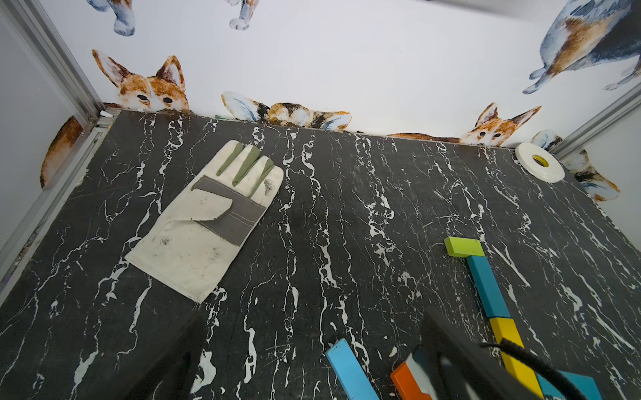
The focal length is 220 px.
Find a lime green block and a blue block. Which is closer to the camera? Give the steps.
Lime green block: pixel (461, 247), depth ≈ 39.3 cm
Blue block: pixel (346, 365), depth ≈ 27.0 cm
Comparison: 27.0 < 39.3
Closer to the camera: blue block
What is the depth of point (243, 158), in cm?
41.7
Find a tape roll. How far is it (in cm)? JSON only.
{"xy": [539, 163], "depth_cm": 59.2}
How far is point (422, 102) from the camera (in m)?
0.513
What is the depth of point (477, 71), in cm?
46.4
